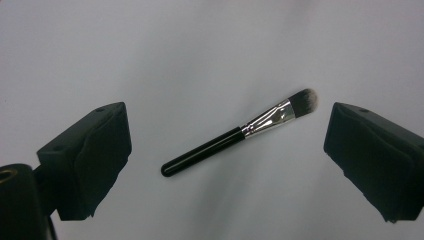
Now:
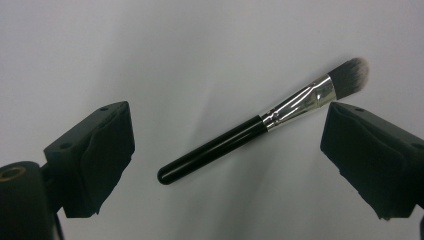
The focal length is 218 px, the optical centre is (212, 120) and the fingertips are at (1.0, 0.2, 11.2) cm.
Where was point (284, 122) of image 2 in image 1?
[257, 132]
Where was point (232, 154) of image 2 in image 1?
[219, 155]
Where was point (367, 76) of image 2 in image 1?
[316, 102]
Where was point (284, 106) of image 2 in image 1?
[257, 120]
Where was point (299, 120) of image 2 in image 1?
[269, 132]
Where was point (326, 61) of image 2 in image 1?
[286, 90]
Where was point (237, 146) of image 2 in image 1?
[222, 148]
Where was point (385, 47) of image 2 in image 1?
[328, 82]
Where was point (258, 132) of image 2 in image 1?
[238, 139]
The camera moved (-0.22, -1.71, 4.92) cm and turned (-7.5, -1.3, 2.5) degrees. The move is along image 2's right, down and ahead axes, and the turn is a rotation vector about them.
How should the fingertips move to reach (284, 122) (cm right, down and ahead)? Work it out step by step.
Match in image 1: (257, 132)
Lens distortion: small
With the camera's turn undone = (257, 132) rotated by (7.5, 1.3, -2.5) degrees = (262, 101)
Shift in x = 262 - 284 = -22 px
Pixels from centre = 262 - 212 = 50 px
Depth = (focal length × move right - pixels from centre × move ahead) / shift = (218 × (-0.22) - 50 × 4.92) / (-22) = (-47.96 - 246) / (-22) = -293.96 / (-22) = 13.4 cm
Right of the camera = (x - centre x) × depth / focal length = (284 - 212) × 13.4 / 218 = 4.4 cm
Down from the camera = (y - centre y) × depth / focal length = (122 - 120) × 13.4 / 218 = 0.1 cm
Offset = (right, down, depth) - fingertips = (4.4, 0.1, 13.4) - (1.0, 0.2, 11.2) = (3.4, -0.1, 2.2) cm
Between the fingers? no
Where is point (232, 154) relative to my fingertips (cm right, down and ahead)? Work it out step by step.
Match in image 1: (219, 155)
Lens distortion: small
With the camera's turn undone = (219, 155) rotated by (7.5, 1.3, -2.5) degrees = (225, 126)
Shift in y = 126 - 154 = -28 px
Pixels from centre = 126 - 120 = 6 px
Depth = (focal length × move down - pixels from centre × move ahead) / shift = (218 × (-1.71) - 6 × 4.92) / (-28) = (-372.78 - 29.52) / (-28) = -402.3 / (-28) = 14.4 cm
Right of the camera = (x - centre x) × depth / focal length = (232 - 212) × 14.4 / 218 = 1.3 cm
Down from the camera = (y - centre y) × depth / focal length = (154 - 120) × 14.4 / 218 = 2.2 cm
Offset = (right, down, depth) - fingertips = (1.3, 2.2, 14.4) - (1.0, 0.2, 11.2) = (0.3, 2.0, 3.2) cm
Between the fingers? no
